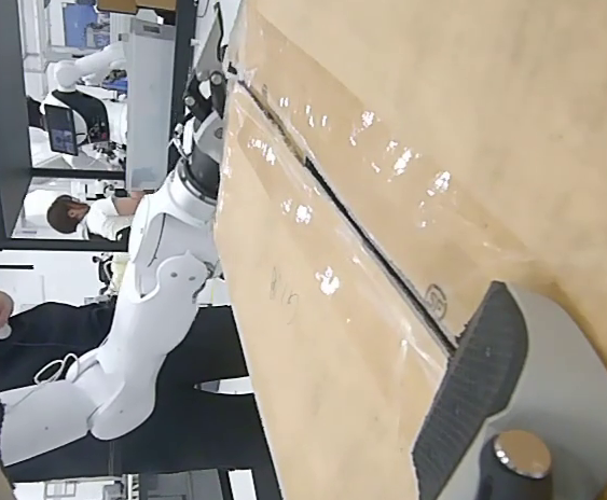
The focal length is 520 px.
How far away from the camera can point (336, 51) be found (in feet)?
0.628

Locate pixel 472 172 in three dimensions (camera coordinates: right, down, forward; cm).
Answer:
(3.7, -1.6, 12.2)

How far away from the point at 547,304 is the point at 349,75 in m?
0.114

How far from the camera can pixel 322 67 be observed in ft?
0.670

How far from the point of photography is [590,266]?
91 mm

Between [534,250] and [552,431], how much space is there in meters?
0.036

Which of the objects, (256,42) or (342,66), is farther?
(256,42)

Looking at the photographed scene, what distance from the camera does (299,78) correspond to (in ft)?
0.753

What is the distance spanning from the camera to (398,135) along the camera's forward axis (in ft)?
0.503

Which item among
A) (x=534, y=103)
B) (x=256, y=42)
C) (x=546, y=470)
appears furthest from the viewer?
(x=256, y=42)

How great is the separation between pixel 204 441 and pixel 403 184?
3.044ft

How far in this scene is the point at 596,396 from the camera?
0.268 ft

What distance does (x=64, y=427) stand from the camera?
1.794 ft

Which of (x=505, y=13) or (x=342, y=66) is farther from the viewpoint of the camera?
(x=342, y=66)

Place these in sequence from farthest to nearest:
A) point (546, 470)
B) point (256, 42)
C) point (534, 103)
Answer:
point (256, 42) > point (534, 103) > point (546, 470)

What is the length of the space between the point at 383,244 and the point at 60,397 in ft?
1.701

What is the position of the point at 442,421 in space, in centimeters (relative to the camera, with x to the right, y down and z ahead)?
(2.4, 3.2, 9.3)

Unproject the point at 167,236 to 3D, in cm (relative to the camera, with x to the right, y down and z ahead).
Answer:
(-14.0, -0.5, 50.9)

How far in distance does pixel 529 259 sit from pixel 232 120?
0.257 m

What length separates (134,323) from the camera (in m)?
0.538

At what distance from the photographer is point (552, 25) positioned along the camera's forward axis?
0.100m

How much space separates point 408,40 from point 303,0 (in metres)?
0.090
